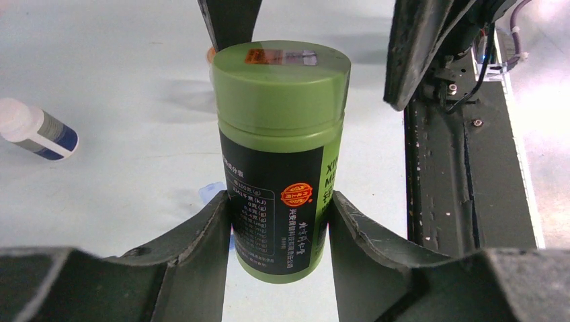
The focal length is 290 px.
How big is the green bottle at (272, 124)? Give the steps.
Actual span ≈ 11.1 cm
Endpoints: (253, 276), (284, 40)
Apparent span = √((284 − 253)² + (276 − 40)²) = 238 px
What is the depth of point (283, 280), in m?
0.143
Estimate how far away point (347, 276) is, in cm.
10.2
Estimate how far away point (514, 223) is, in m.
0.317
